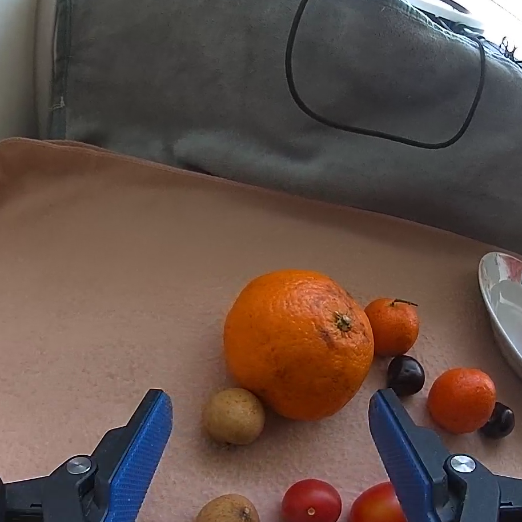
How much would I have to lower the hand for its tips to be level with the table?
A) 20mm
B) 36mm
B

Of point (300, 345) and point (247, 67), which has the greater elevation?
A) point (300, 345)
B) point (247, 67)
B

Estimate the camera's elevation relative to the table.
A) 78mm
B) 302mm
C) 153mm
C

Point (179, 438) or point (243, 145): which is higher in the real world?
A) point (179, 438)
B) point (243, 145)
B

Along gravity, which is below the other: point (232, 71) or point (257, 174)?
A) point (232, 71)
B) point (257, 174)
B

